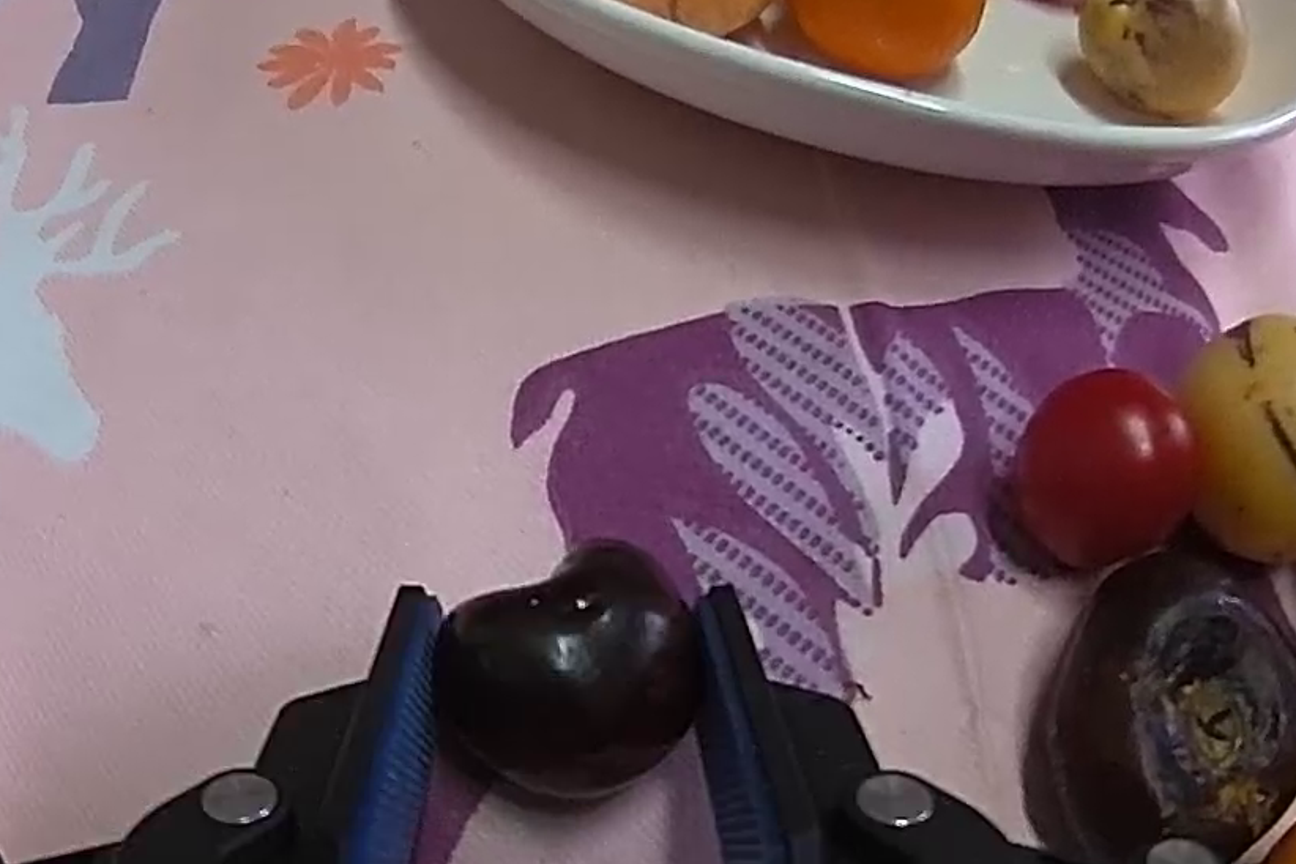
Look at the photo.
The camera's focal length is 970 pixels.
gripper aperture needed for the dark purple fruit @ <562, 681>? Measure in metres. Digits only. 0.032
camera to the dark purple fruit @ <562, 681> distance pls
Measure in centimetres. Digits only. 10.5
